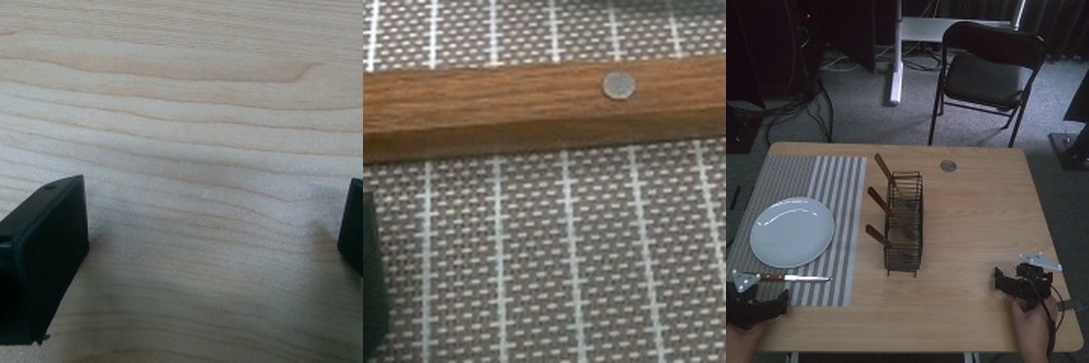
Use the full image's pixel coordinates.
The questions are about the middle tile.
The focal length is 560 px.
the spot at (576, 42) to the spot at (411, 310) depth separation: 0.9 inches
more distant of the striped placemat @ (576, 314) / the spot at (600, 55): the spot at (600, 55)
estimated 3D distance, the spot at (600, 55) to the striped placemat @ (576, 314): 2.1 inches
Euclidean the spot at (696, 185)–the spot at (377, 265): 2.2 inches
